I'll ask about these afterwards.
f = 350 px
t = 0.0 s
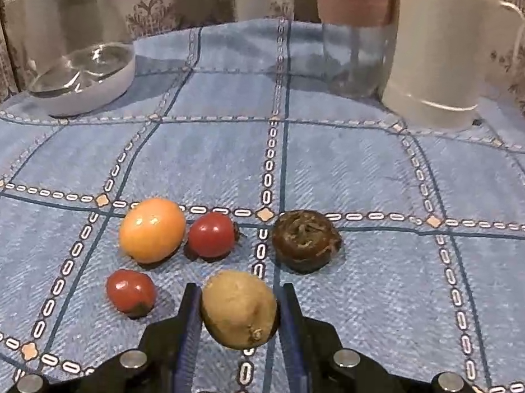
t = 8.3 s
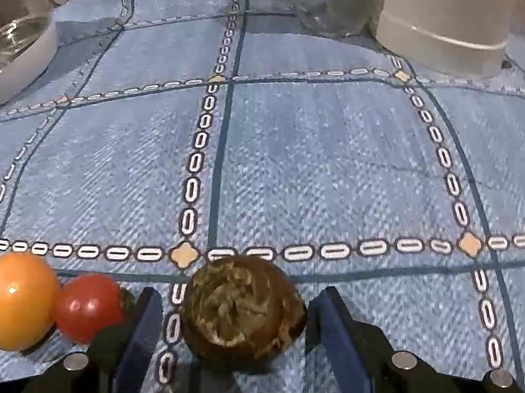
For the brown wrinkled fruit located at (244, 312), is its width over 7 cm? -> No
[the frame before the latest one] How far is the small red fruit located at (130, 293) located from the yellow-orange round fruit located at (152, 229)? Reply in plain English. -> About 4.2 cm.
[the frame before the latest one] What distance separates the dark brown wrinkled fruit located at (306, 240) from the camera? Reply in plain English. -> Roughly 19.7 cm from the viewpoint.
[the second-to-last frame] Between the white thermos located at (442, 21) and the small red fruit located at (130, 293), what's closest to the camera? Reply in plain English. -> The small red fruit is nearer the lens.
